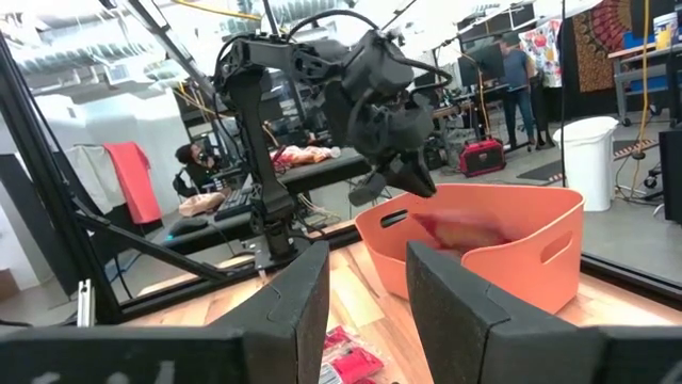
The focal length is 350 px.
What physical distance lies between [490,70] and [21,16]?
5.322 metres

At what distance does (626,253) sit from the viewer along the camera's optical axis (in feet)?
6.295

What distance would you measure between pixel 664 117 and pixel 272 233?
14.621ft

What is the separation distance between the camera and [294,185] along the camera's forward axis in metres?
1.054

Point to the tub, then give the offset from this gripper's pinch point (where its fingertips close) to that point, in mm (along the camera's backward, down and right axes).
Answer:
(481, 251), offset (-220, 36, 125)

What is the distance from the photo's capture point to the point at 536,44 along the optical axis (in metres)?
4.137

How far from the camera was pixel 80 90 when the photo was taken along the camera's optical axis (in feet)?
13.785

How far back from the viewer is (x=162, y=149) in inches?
180.31

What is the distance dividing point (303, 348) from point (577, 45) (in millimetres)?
5458

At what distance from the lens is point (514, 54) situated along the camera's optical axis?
4024 mm

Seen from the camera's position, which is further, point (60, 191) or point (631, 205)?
point (631, 205)

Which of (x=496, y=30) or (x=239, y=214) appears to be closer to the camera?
(x=239, y=214)

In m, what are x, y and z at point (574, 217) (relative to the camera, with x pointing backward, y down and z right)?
(-0.359, 0.024, 0.248)

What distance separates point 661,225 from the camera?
6.895 feet

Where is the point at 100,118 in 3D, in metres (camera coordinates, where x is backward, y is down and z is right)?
(-4.312, -0.943, -2.998)

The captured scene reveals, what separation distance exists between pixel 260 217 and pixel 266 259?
9.0 cm

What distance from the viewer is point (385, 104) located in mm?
450

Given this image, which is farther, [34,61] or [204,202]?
[34,61]
